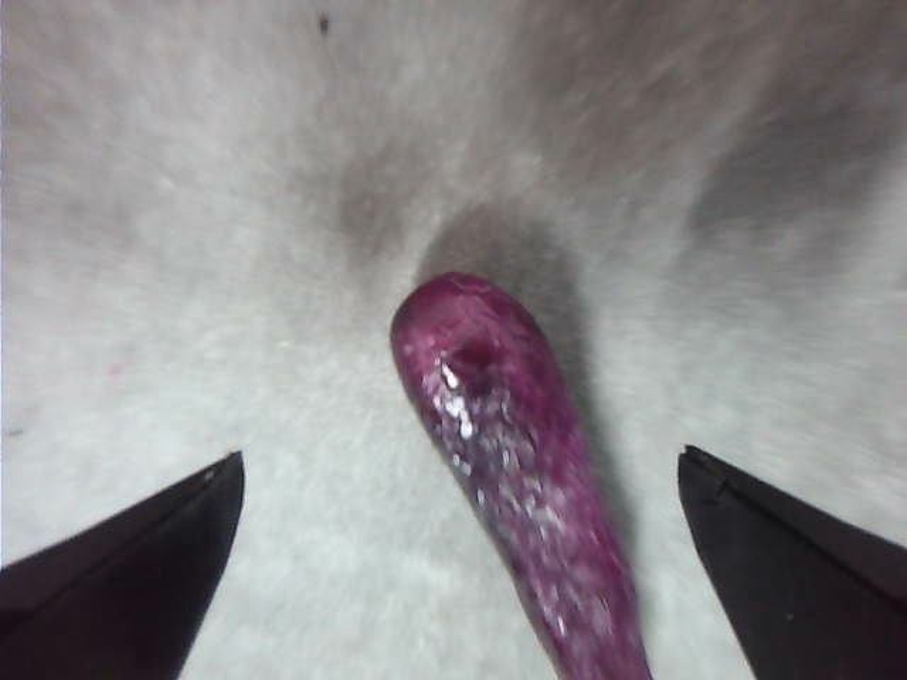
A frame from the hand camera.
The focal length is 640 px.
- Measure how far the eggplant near (503,454) is from the gripper's fingertips. Measure in mm. Format: JSON
- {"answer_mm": 31}
